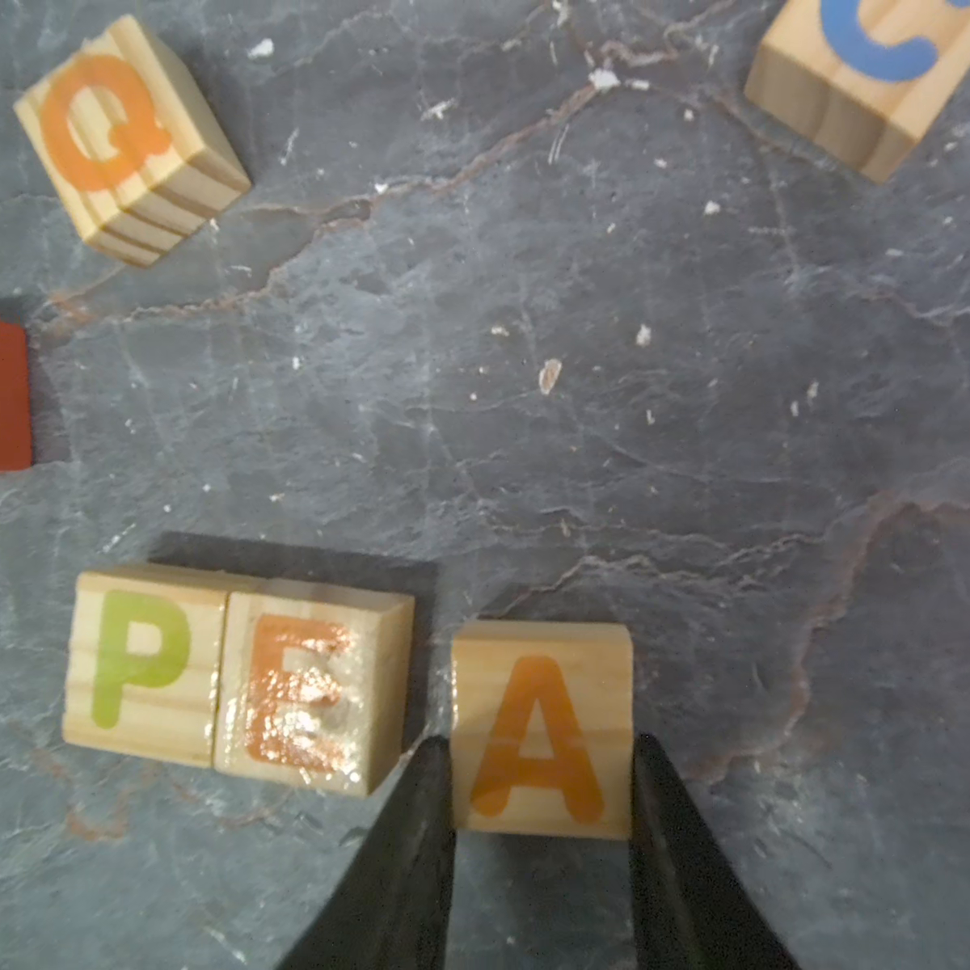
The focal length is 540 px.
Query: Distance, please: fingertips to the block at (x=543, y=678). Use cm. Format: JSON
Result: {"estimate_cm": 2.2}
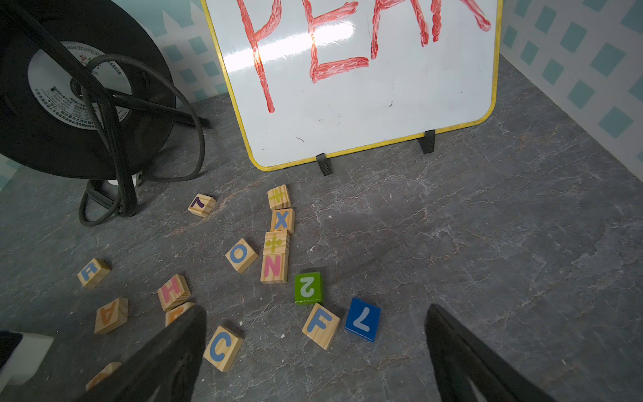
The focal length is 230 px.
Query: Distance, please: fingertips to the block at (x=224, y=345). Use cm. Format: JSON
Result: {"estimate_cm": 20.2}
